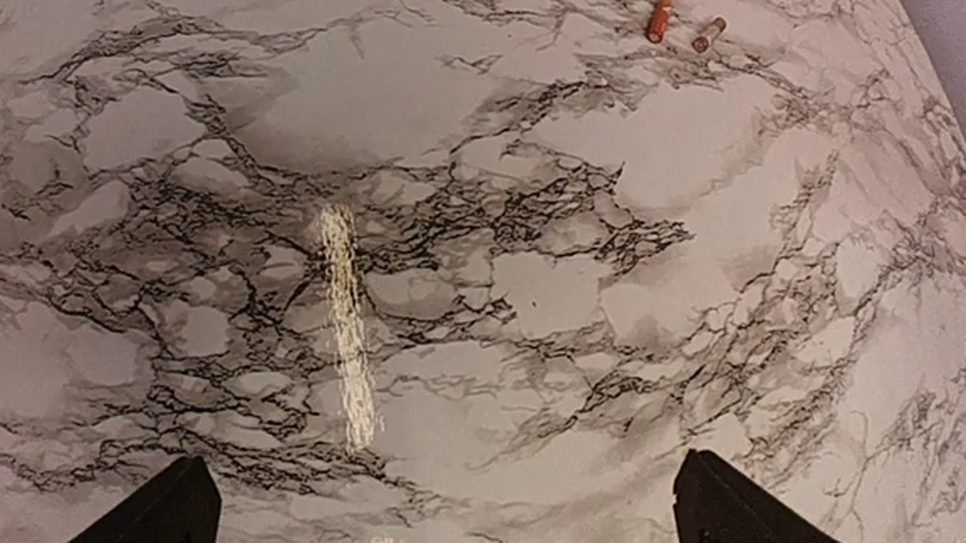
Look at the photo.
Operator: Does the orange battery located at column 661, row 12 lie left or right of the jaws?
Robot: Right, I think.
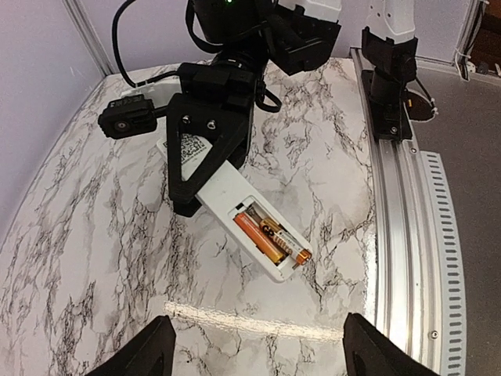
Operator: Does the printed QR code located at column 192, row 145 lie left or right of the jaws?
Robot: Left, I think.
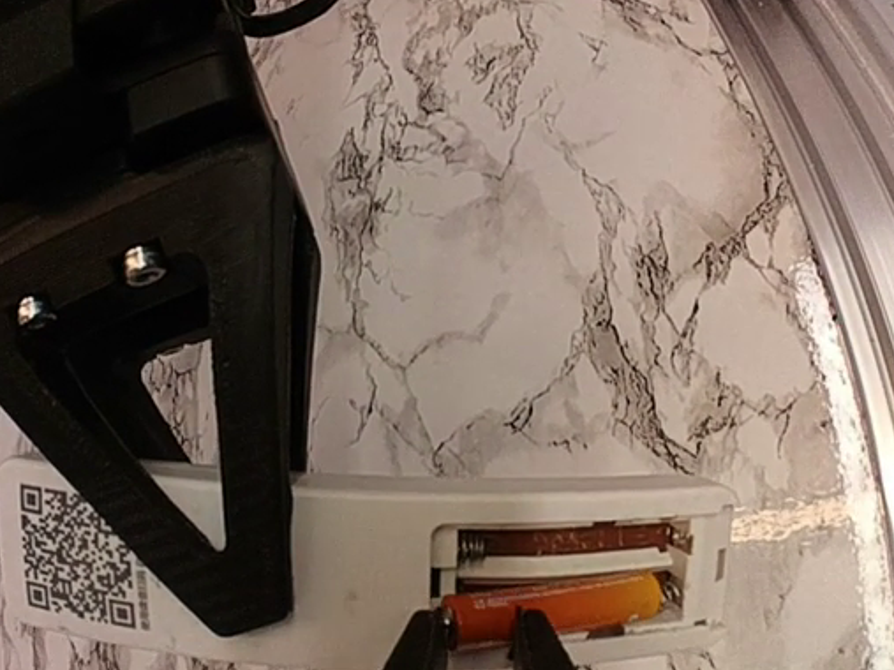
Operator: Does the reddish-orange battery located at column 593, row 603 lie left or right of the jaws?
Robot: Right, I think.
